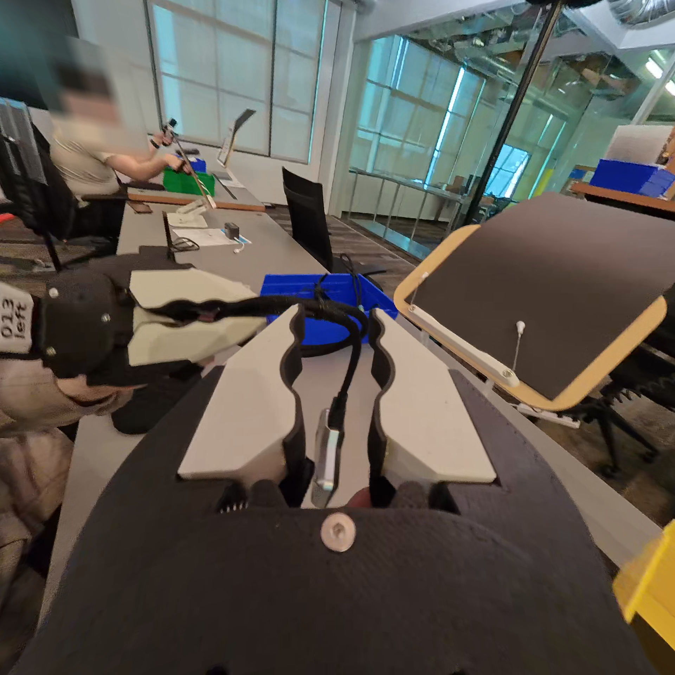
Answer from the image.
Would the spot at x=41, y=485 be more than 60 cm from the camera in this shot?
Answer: no
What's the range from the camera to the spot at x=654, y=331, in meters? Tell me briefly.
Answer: The camera is separated from the spot at x=654, y=331 by 1.536 m.
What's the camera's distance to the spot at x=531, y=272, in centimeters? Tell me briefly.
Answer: Measured from the camera, the spot at x=531, y=272 is 46.8 cm away.
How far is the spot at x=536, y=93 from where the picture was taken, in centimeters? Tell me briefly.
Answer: Along the camera's viewing axis, the spot at x=536, y=93 is 417.4 cm out.
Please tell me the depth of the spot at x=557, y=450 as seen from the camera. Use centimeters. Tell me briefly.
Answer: In camera coordinates, the spot at x=557, y=450 has a depth of 54.0 cm.
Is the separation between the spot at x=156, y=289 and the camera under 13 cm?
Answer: no
